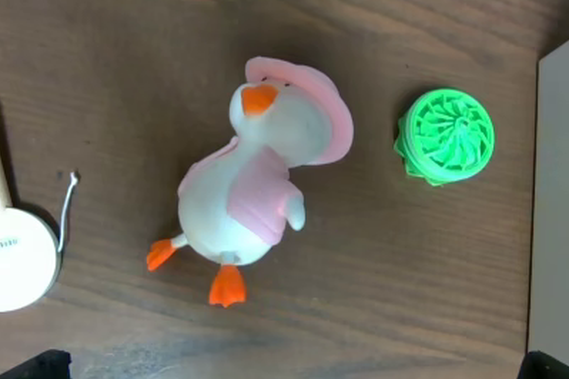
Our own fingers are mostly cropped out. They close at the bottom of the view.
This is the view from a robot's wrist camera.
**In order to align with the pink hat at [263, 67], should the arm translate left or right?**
left

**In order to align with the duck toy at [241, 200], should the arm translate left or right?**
left

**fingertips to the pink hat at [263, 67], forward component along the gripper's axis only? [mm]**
about 161mm

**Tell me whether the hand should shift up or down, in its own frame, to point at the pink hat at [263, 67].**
up

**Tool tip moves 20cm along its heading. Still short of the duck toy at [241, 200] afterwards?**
nope

